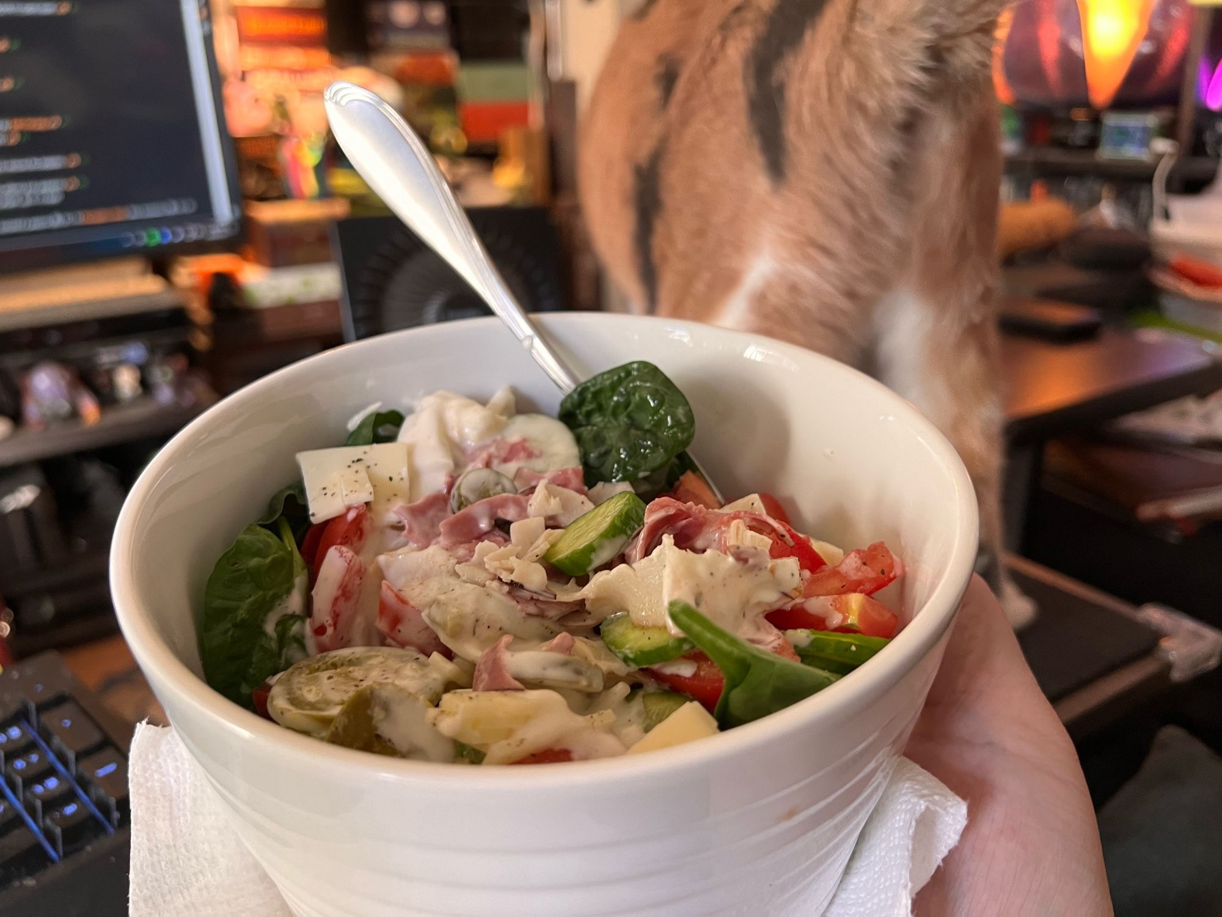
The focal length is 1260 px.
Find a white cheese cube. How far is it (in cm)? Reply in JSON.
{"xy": [353, 477], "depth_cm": 26.9}
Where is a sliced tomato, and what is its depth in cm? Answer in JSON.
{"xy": [839, 614], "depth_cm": 23.1}
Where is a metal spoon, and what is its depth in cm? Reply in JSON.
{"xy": [432, 209], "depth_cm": 30.2}
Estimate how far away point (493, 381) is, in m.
0.304
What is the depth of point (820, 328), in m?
0.375
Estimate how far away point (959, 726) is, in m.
0.297
